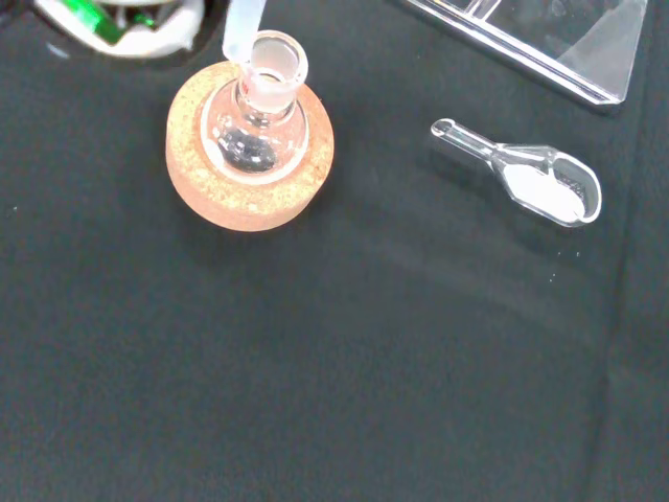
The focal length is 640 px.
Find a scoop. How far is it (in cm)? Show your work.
Position in the image: (528, 187)
Endpoints: (432, 126), (601, 207)
Apparent span = sqrt((601 - 432)**2 + (207 - 126)**2) = 187 px
Real span ~ 10.8 cm
Depth = focal length * real span / apparent span = 640 * 10.8 / 187 = 37.0 cm
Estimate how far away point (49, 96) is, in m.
0.307
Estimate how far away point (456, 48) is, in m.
0.387
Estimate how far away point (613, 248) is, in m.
0.383
